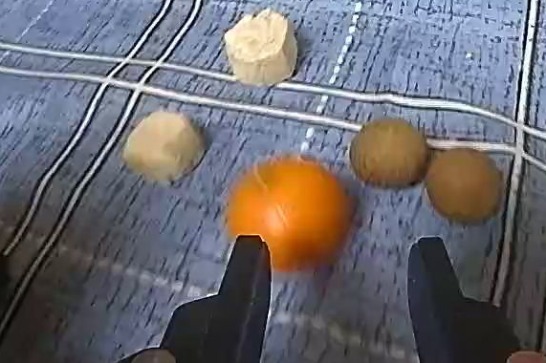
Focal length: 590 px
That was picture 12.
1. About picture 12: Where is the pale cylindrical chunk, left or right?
left
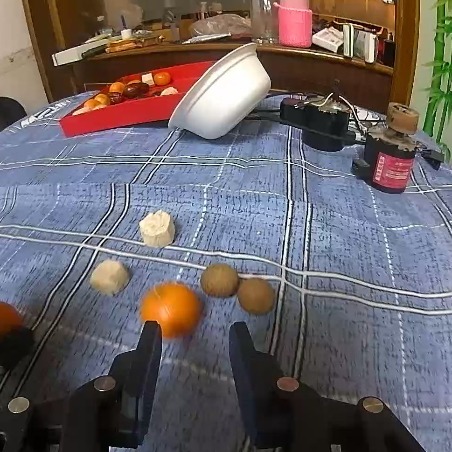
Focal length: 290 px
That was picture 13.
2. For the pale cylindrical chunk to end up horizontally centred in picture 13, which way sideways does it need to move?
right
